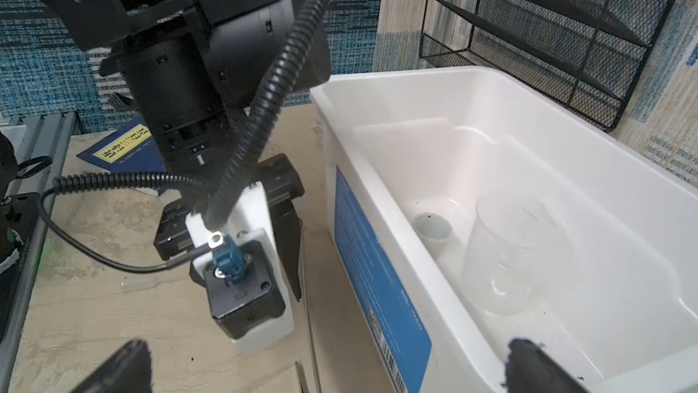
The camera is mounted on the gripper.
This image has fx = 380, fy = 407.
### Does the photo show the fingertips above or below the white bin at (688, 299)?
Below.

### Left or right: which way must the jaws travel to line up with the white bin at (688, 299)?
Right.

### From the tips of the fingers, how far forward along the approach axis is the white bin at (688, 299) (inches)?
~5.5 inches.

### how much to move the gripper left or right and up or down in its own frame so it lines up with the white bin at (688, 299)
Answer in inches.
Right by 10.6 inches, down by 5.2 inches.

